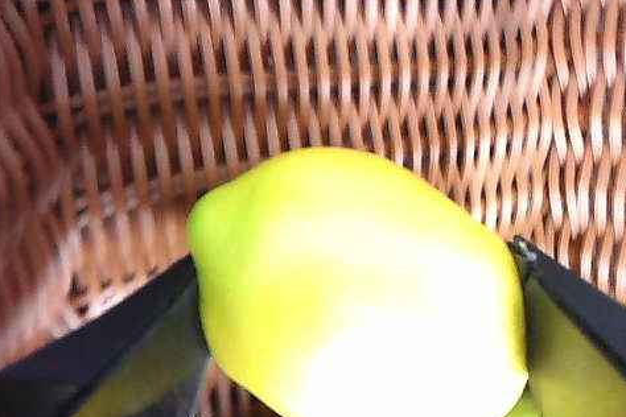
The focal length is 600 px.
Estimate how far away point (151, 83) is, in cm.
14.0
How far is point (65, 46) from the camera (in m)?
0.13
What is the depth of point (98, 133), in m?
0.14
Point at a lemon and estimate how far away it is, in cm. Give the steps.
Position in the image: (363, 308)
Opposite edges: (204, 326), (518, 275)
Span in the image = sqrt((518 - 204)^2 + (326 - 275)^2) = 318 px
Real span ≈ 6.0 cm
Distance from the camera = focal length * real span / span in the image = 600 * 6.0 / 318 = 11.3 cm
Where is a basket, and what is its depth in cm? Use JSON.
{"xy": [522, 11], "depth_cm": 16.5}
